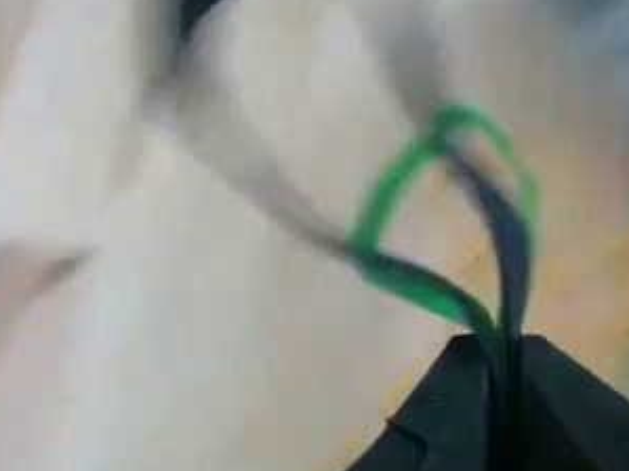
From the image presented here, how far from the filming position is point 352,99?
225 millimetres

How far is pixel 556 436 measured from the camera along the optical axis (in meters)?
0.075

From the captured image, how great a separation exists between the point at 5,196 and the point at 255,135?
0.237 feet

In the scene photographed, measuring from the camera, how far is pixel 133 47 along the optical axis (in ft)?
0.762

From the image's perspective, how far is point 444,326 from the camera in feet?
0.648

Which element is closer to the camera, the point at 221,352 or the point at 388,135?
the point at 221,352

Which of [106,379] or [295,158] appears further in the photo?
[295,158]

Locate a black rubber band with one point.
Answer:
(247, 87)

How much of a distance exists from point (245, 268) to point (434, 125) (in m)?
0.076

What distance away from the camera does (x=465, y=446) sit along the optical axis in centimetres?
6.8

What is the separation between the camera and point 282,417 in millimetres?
190

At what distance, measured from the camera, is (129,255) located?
20.7 centimetres

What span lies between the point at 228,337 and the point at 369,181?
0.063 metres

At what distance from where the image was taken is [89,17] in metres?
0.236

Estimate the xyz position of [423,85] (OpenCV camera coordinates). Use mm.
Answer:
(37, -50, 227)

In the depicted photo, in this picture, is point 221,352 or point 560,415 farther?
point 221,352

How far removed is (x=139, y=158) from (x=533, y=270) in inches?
4.85

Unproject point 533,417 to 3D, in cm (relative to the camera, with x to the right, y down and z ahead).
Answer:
(2.8, 2.4, 8.5)

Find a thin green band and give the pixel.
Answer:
[430,198]
